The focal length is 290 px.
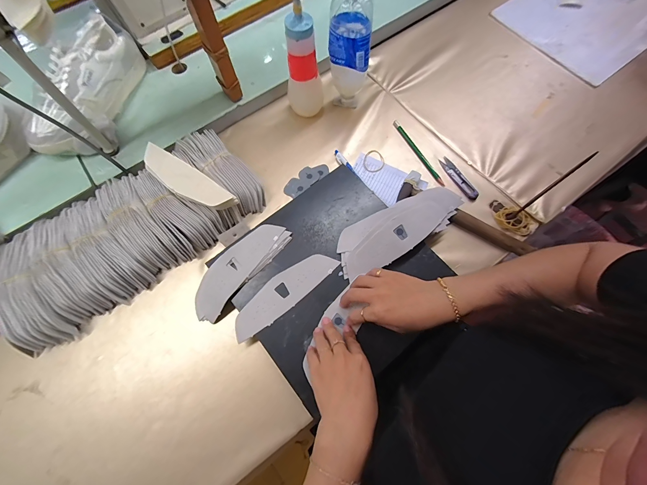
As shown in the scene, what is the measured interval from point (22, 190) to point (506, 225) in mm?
871

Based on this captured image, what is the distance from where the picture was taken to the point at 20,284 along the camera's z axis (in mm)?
428

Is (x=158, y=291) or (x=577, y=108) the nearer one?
(x=158, y=291)

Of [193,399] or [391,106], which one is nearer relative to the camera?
[193,399]

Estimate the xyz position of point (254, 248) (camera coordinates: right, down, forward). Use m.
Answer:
(-0.112, 0.011, 0.474)

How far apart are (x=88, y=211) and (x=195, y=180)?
0.619 feet

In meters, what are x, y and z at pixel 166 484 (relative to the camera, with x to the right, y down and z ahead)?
(-0.216, 0.334, 0.399)

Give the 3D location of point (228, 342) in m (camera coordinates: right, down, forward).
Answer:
(-0.146, 0.155, 0.445)

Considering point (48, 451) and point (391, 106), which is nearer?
point (48, 451)

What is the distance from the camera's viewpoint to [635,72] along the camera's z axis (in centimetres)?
62.3

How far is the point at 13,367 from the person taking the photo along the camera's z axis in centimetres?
44.2

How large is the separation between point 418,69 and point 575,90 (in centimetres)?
32.5

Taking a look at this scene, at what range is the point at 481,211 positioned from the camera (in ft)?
1.702

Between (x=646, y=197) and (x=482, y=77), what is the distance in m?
0.749

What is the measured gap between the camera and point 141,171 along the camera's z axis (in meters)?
0.512

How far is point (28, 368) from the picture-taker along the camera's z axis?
1.456 ft

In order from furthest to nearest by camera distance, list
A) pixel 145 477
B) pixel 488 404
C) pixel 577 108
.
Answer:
pixel 577 108 → pixel 145 477 → pixel 488 404

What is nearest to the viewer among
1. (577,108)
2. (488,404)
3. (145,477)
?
(488,404)

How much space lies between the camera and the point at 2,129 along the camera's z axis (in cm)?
49.1

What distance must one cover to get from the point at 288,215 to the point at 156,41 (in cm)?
49.2

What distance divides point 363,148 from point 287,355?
15.89 inches

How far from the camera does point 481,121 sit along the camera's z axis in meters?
0.588

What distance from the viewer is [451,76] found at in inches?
25.46
